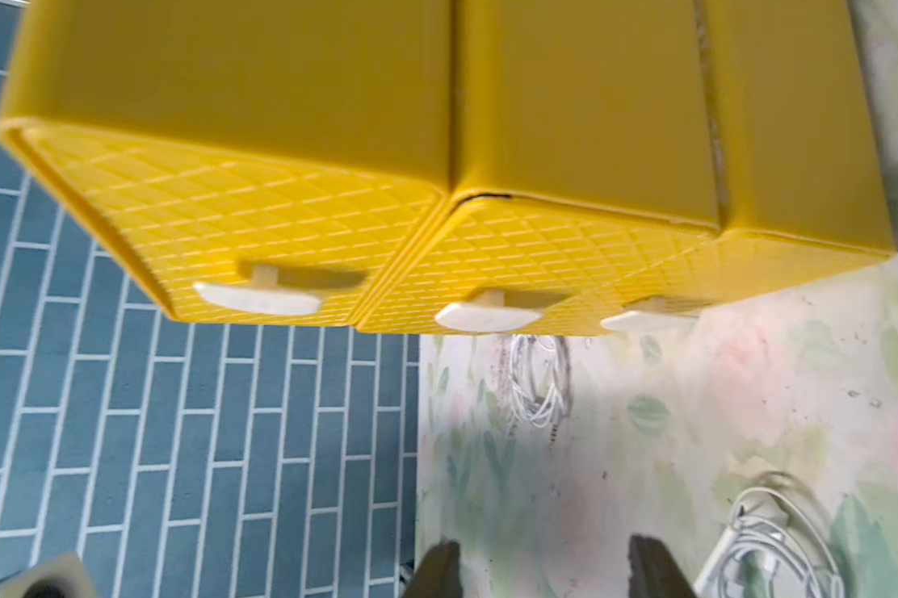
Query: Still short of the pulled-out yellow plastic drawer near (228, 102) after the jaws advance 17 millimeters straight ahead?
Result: Yes.
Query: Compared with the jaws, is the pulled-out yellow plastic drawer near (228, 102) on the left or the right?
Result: Left.
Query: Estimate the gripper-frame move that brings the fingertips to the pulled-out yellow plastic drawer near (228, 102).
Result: Left by 56 millimeters, then up by 66 millimeters, then forward by 38 millimeters.
